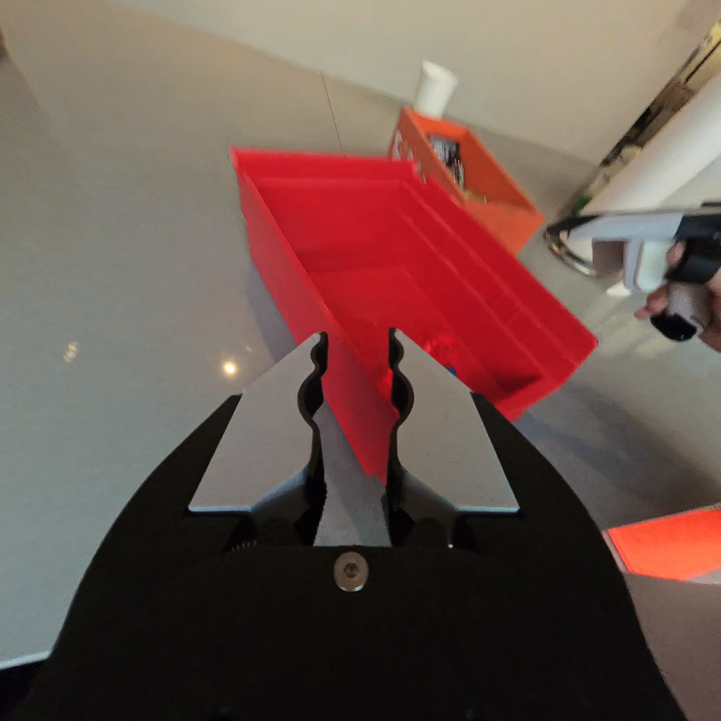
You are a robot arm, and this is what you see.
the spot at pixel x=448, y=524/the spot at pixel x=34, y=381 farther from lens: The spot at pixel x=34, y=381
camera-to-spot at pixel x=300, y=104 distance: 620 millimeters
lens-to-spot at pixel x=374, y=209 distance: 371 millimeters
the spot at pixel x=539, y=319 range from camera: 277 millimeters
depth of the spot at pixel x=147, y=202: 340 millimeters
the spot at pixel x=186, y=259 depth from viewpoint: 311 millimeters
